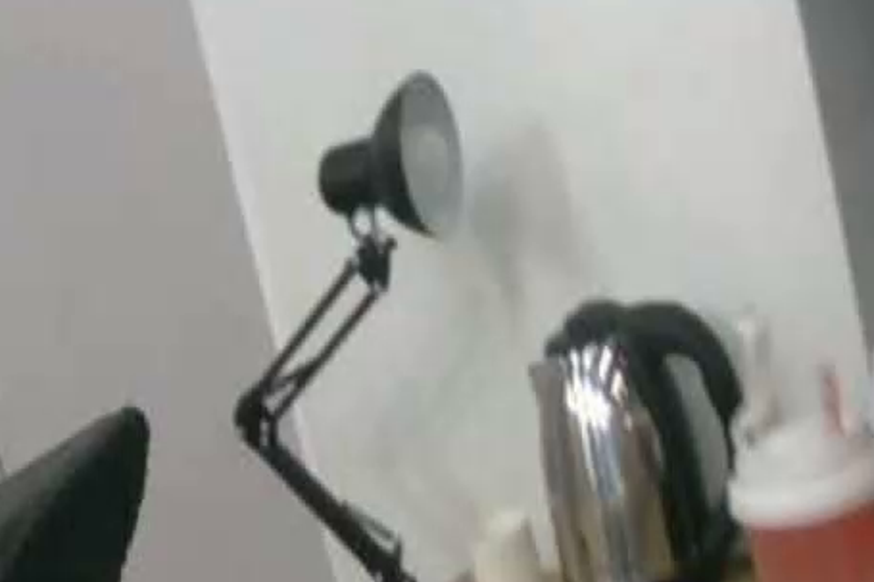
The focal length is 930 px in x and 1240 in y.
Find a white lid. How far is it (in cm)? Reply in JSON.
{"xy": [805, 471], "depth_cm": 51.3}
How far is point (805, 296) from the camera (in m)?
0.85
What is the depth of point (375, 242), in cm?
94.1
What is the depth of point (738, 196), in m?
0.88
